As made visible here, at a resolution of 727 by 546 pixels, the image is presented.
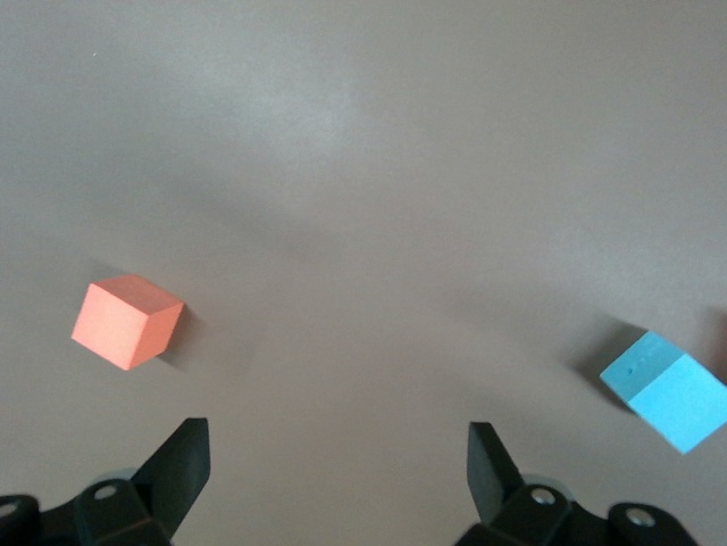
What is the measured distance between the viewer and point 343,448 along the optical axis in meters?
0.447

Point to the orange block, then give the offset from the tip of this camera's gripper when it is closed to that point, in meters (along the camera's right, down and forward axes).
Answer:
[125, 322], offset (-0.207, -0.022, 0.230)

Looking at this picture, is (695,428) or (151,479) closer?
(151,479)

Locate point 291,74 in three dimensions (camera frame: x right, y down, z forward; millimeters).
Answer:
(-69, -184, 397)

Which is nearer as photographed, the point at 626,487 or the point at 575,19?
the point at 575,19

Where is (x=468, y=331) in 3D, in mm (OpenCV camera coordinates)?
(95, 50, 411)

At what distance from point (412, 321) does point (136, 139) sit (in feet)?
1.054

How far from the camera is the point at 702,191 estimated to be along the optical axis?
0.365m

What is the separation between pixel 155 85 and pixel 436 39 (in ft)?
0.873

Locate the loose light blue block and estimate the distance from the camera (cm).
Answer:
(668, 390), 33.7 cm

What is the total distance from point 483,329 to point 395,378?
96mm

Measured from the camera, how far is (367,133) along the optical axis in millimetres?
396

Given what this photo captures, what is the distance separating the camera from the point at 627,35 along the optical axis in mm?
355

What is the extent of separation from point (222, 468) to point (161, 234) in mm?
254

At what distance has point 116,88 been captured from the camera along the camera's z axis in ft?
1.386

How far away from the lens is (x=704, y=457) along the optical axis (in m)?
0.398

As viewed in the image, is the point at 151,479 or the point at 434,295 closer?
the point at 151,479

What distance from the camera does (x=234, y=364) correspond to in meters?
0.450

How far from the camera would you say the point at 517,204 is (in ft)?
1.270
